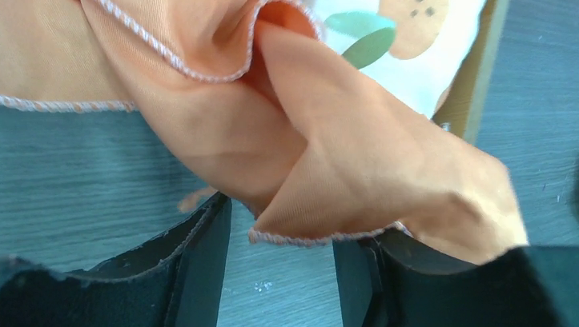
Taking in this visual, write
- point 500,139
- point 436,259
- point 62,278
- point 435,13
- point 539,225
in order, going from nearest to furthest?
point 62,278, point 436,259, point 435,13, point 500,139, point 539,225

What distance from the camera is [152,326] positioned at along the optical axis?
2.47 inches

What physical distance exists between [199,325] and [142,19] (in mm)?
87

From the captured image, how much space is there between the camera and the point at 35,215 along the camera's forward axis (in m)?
0.173

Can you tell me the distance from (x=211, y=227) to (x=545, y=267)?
0.288 ft

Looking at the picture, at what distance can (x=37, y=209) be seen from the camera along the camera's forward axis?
173 mm

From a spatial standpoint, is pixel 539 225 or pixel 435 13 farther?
pixel 539 225

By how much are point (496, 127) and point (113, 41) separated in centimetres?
37.3

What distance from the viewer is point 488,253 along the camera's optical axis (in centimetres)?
10.4

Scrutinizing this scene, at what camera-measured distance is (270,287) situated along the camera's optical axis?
0.767ft

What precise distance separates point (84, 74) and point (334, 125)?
7.7 centimetres

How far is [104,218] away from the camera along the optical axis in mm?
187

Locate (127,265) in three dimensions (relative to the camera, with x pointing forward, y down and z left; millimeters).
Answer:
(74, 22, 35)

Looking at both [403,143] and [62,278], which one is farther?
[403,143]

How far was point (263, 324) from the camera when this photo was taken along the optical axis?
23.1 cm

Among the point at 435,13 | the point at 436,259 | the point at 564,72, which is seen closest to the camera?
the point at 436,259

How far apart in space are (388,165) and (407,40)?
2.60 inches

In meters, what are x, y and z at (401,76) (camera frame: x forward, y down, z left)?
(0.140, -0.036, -0.046)

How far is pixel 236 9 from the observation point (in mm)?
114

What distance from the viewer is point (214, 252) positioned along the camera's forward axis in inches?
4.44

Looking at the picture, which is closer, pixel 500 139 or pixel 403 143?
pixel 403 143

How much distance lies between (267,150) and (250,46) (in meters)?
0.033

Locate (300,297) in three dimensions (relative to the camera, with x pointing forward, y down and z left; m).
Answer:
(0.245, 0.094, -0.008)
